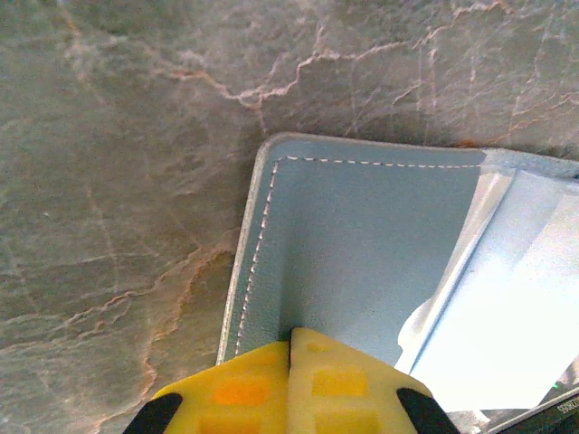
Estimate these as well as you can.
quick q: pixel (78, 312) under 2 inches from the cam? Return a boolean.

false

Which one is farther, camera-wise: pixel (561, 181) or pixel (352, 229)? Reply in plain English.

Between pixel (561, 181) and pixel (352, 229), the more distant from the lens is pixel (561, 181).

What's the depth to pixel (383, 33)? Reply in plain English.

The camera is separated from pixel (383, 33) by 2.6 inches.

Estimate the camera's range to pixel (98, 334). Reply in plain English.

Seen from the camera, pixel (98, 334) lies at a depth of 2.9 inches.

Camera distance of pixel (347, 245)? Reply in plain English.

The distance between the lens and pixel (347, 245) is 3.4 inches.

Camera distance of pixel (493, 208)? Reply in plain English.

Seen from the camera, pixel (493, 208) lies at a depth of 4.1 inches.

